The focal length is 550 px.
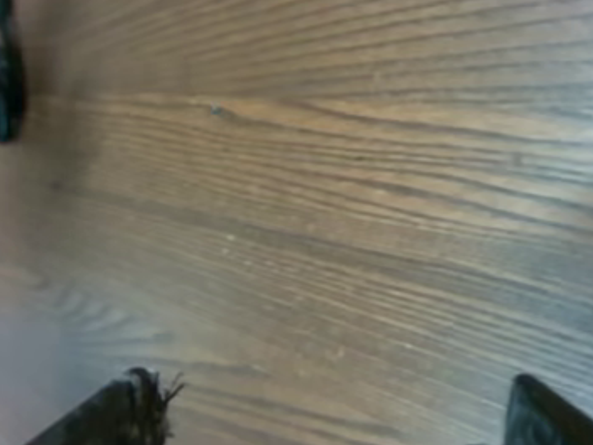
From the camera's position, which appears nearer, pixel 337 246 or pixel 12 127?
pixel 337 246

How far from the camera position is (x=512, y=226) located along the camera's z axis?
0.224 metres

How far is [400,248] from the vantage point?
26.3 cm

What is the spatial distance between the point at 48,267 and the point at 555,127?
44.6 centimetres

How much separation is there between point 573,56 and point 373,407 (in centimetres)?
19.5

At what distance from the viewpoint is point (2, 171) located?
54.1cm

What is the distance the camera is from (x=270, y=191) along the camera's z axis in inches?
12.35

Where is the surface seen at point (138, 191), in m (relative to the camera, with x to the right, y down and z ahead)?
(-0.111, -0.023, 0.399)

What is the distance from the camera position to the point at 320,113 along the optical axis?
282 millimetres

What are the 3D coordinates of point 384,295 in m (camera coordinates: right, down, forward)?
(0.045, 0.037, 0.273)

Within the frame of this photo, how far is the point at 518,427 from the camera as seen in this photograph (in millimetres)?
89

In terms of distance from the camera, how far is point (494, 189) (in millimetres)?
228

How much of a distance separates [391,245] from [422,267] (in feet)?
0.061

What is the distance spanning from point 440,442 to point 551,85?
173 mm

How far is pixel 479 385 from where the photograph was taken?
0.246 m

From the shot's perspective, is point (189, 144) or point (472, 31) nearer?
point (472, 31)

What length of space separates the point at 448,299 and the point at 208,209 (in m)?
0.168

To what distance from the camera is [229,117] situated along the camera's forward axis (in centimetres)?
32.7

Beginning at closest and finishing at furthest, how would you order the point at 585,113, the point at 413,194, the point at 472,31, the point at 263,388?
the point at 585,113 → the point at 472,31 → the point at 413,194 → the point at 263,388

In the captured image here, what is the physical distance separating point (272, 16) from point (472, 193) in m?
0.147

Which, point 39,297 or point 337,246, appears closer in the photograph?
point 337,246

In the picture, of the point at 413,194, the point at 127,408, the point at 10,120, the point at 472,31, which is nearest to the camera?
the point at 127,408

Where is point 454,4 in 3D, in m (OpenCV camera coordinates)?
(0.068, -0.094, 0.227)
